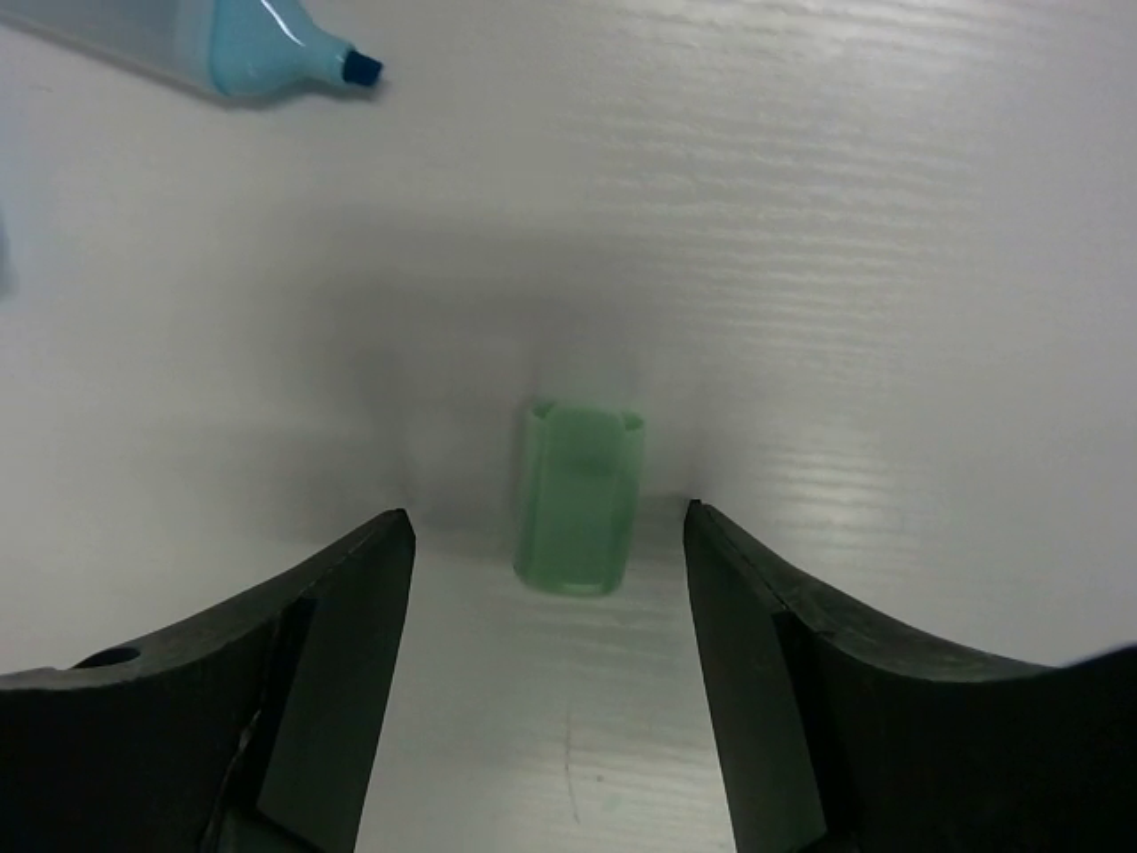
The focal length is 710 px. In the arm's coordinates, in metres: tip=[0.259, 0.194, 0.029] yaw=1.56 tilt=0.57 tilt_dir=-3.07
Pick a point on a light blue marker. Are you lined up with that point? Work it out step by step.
Light blue marker: pixel (242, 48)
Where the gripper would land: (547, 522)
Gap right in the image ≈ -0.044 m
Gap up in the image ≈ 0.088 m
Image right, in the arm's axes = (cos(yaw), sin(yaw)) = (cos(1.56), sin(1.56)) = (0.011, 1.000)
Image up, in the arm's axes = (-sin(yaw), cos(yaw)) = (-1.000, 0.011)
Move = gap right × image right + gap up × image up = -0.044 × (0.011, 1.000) + 0.088 × (-1.000, 0.011) = (-0.088, -0.043) m
Goal = tip + move = (0.259, 0.194) + (-0.088, -0.043) = (0.171, 0.151) m
Distance to move = √((-0.088)² + (-0.043)²) = 0.098 m
Lined up (within 0.02 m)? 0.098 ≥ 0.02, so no
